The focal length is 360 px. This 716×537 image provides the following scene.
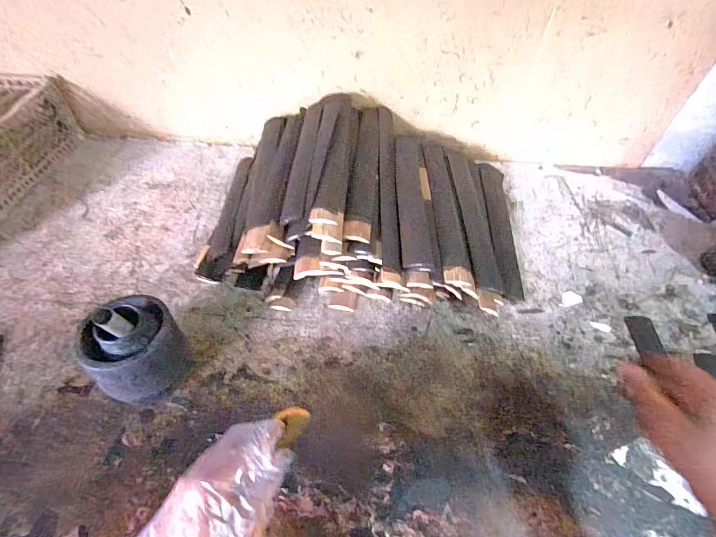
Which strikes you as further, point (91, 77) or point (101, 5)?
point (91, 77)

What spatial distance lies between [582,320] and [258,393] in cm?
51.3

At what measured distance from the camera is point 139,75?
2.445 ft

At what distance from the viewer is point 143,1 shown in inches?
25.46

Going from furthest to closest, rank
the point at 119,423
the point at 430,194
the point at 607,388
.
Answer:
1. the point at 430,194
2. the point at 607,388
3. the point at 119,423

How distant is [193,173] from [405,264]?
52.9 centimetres

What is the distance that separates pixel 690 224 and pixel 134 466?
1000 millimetres

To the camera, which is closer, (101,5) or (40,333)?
(40,333)

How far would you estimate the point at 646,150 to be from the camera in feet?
2.581

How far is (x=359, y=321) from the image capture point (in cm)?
56.9

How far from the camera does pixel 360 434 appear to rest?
46.4cm

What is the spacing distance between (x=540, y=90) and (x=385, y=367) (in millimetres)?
616

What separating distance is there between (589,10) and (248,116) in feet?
2.195

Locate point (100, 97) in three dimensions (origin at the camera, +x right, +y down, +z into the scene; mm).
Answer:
(-561, -373, 787)

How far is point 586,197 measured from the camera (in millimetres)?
757

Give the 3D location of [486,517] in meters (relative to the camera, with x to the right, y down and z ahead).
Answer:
(0.147, 0.284, 0.413)

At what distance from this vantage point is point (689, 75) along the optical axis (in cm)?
66.2

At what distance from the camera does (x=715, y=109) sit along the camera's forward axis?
2.343 feet

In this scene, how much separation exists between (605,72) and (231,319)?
2.622 feet

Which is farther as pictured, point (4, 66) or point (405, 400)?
point (4, 66)

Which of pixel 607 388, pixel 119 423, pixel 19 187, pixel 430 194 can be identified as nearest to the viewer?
pixel 119 423

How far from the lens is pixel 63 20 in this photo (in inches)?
26.89

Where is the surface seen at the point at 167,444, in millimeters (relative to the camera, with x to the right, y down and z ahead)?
(-234, 216, 443)
